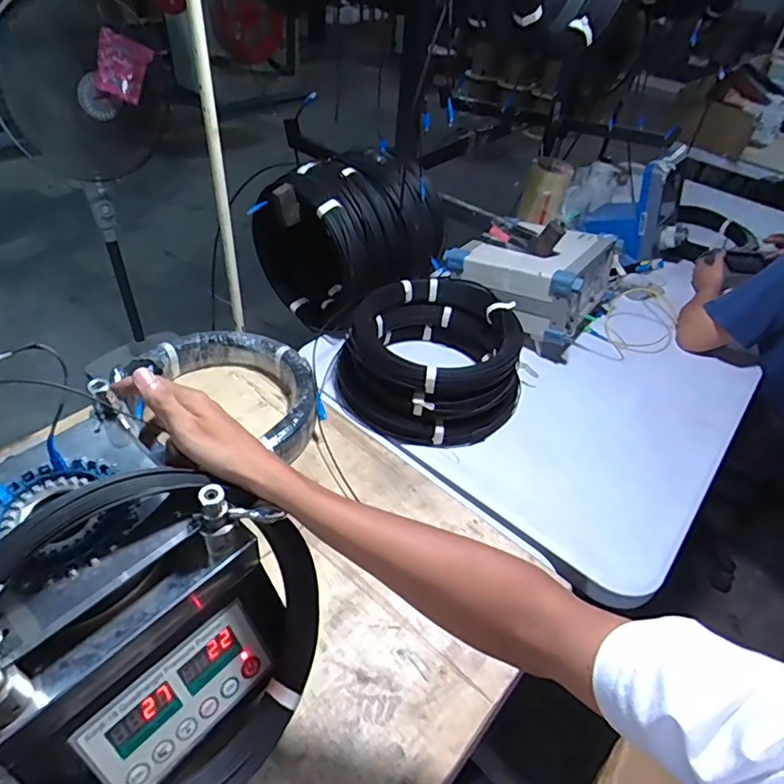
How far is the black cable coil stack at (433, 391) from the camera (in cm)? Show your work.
Endpoints: (336, 362), (519, 362)
Actual size ≈ 33.3 cm
Size in the image = 519 - 336 = 183 px
Focal length ≈ 520 px
Depth = focal length * actual size / size in the image = 520 * 33.3 / 183 = 94.6 cm
